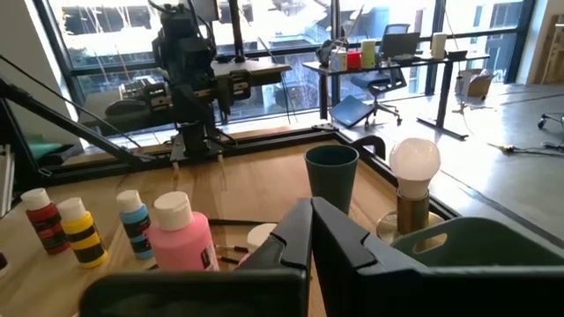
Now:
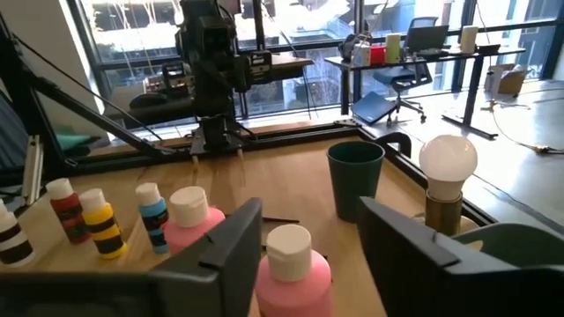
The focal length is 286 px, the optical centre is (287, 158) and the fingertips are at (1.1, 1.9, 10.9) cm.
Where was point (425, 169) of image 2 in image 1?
[395, 170]
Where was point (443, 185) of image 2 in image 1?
[411, 184]
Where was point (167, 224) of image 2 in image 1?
[151, 230]
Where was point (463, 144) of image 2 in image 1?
[427, 146]
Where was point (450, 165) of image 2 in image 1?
[417, 166]
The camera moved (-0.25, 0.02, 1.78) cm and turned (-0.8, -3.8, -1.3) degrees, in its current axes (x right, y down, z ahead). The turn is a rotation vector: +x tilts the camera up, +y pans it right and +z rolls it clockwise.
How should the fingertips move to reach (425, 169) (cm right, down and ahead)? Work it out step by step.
In image 1: (395, 170)
Lens distortion: small
With the camera's turn undone = (395, 170) rotated by (0.8, 3.8, 1.3) degrees = (417, 169)
Shift in x = 417 − 425 = -8 px, too small to triangulate
Depth ≈ 32.3 cm
Right of the camera = (x − centre x) × depth / focal length = (425 − 287) × 32.3 / 286 = 15.6 cm
Down from the camera = (y − centre y) × depth / focal length = (169 − 158) × 32.3 / 286 = 1.2 cm
Offset = (right, down, depth) − fingertips = (15.6, 1.2, 32.3) − (1.1, 1.9, 10.9) = (14.5, -0.7, 21.4) cm
Would closing now pinch that exact spot? no
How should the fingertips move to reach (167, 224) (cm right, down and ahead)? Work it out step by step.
In image 1: (151, 230)
Lens distortion: small
With the camera's turn undone = (151, 230) rotated by (0.8, 3.8, 1.3) degrees = (172, 221)
Shift in x = 172 − 167 = 5 px, too small to triangulate
Depth ≈ 23.4 cm
Right of the camera = (x − centre x) × depth / focal length = (167 − 287) × 23.4 / 286 = -9.8 cm
Down from the camera = (y − centre y) × depth / focal length = (224 − 158) × 23.4 / 286 = 5.4 cm
Offset = (right, down, depth) − fingertips = (-9.8, 5.4, 23.4) − (1.1, 1.9, 10.9) = (-10.9, 3.5, 12.5) cm
Would closing now pinch that exact spot? no
